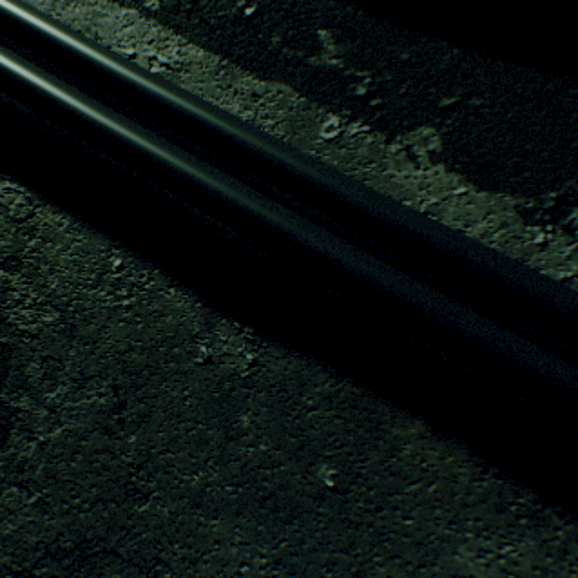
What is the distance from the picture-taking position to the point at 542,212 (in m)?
0.92

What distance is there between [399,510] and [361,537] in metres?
0.07

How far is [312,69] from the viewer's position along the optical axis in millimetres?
988

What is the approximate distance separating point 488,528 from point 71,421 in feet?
2.18

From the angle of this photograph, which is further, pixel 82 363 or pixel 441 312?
pixel 82 363

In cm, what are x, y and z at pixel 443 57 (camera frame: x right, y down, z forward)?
(23, -36, 97)

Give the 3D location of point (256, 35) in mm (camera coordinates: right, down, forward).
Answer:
(-63, -429, 996)

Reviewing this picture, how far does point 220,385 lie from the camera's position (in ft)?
3.09

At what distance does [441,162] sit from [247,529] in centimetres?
65

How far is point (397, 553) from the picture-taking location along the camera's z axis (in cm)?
87

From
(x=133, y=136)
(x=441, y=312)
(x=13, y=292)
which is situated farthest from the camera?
(x=13, y=292)

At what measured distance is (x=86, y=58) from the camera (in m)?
0.94

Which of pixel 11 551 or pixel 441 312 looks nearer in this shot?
pixel 441 312

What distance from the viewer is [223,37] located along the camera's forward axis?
999 millimetres

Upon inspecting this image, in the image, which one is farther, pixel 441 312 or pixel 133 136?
pixel 133 136

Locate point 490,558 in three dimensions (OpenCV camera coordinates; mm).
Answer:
(271, 378, 857)

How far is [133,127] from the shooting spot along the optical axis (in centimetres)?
92

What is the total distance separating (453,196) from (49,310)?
69cm

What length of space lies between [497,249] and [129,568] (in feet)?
2.50

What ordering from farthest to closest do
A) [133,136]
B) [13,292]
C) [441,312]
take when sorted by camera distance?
[13,292] > [133,136] > [441,312]

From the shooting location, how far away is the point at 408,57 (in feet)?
3.20

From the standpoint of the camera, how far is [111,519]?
3.05 feet

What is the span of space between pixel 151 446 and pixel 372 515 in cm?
36
